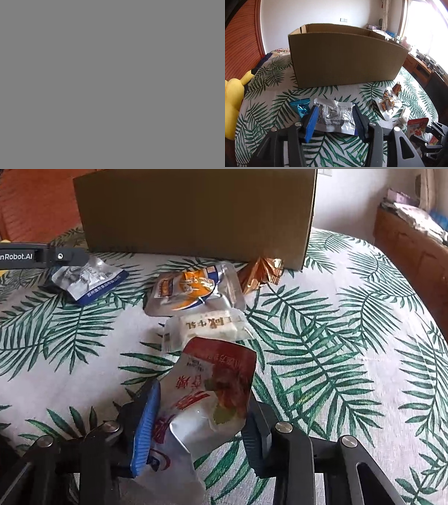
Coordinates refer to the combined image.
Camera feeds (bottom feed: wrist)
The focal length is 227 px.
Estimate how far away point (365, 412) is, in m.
0.105
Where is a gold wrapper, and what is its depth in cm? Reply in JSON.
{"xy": [260, 274], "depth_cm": 19.1}
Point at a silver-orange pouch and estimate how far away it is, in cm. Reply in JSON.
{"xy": [195, 292], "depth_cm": 19.0}
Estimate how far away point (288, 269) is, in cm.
23.8
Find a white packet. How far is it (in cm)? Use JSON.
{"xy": [205, 324], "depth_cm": 15.2}
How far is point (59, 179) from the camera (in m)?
0.758
